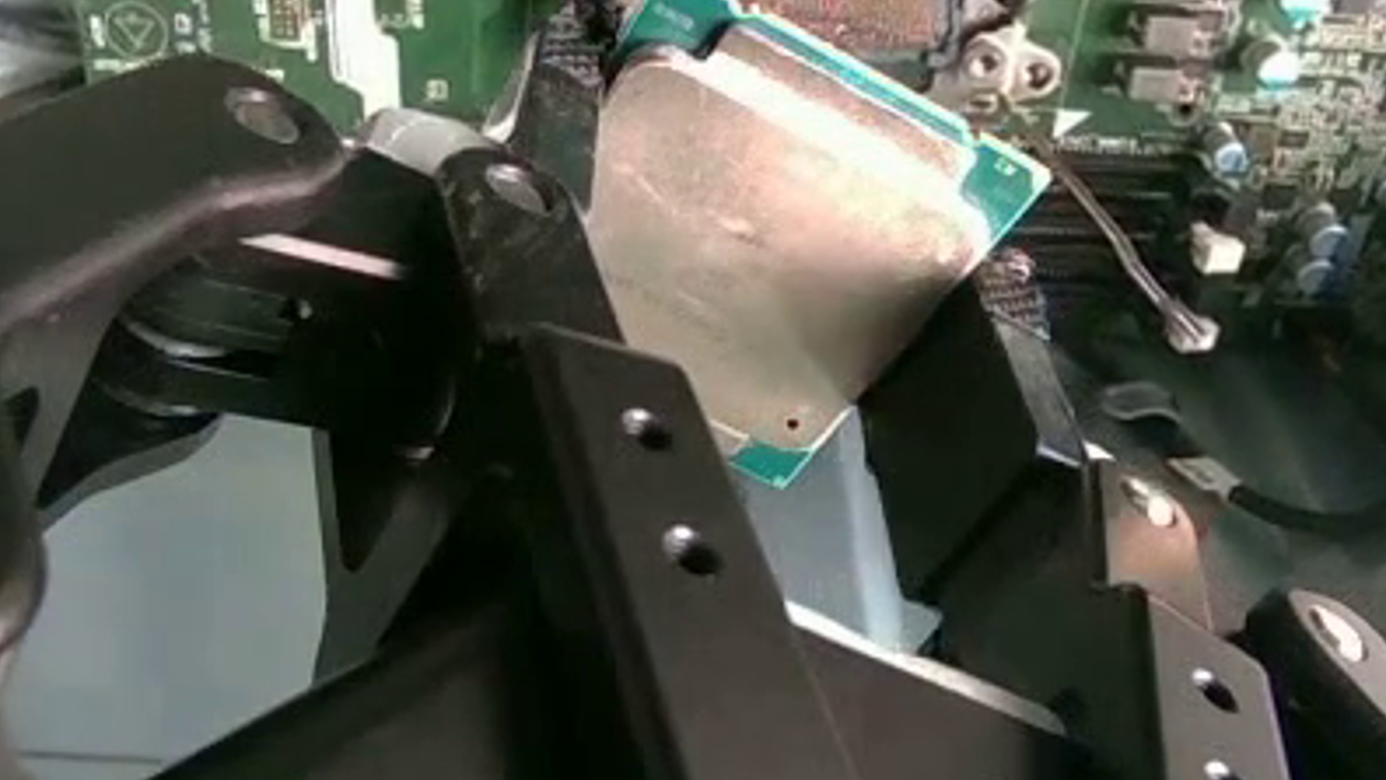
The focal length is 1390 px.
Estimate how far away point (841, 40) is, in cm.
26.9
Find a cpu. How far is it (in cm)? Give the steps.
Position in the image: (796, 229)
Endpoints: (618, 76), (912, 335)
Apparent size = sqrt((912 - 618)**2 + (335 - 76)**2) = 392 px
Physical size ~ 4.1 cm
Distance = focal length * physical size / apparent size = 1390 * 4.1 / 392 = 14.5 cm
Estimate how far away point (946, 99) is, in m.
0.278
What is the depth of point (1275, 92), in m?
0.277
